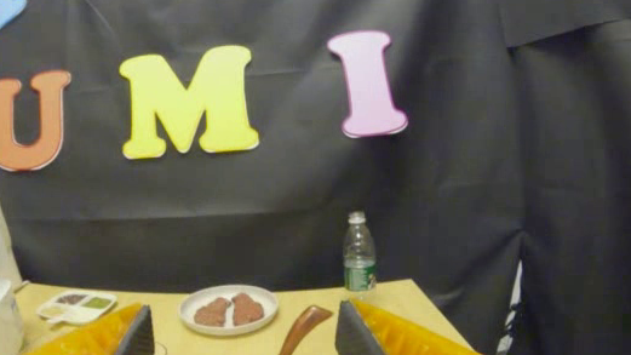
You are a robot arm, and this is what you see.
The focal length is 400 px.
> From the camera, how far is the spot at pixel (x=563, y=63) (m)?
about 0.754 metres
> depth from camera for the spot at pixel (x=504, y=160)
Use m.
about 0.956 metres
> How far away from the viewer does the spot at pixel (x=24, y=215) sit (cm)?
about 83.5 centimetres
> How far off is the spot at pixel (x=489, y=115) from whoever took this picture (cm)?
about 94.8 centimetres
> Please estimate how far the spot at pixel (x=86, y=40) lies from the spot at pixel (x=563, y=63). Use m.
about 1.223 metres
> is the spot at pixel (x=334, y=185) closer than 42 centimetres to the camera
no
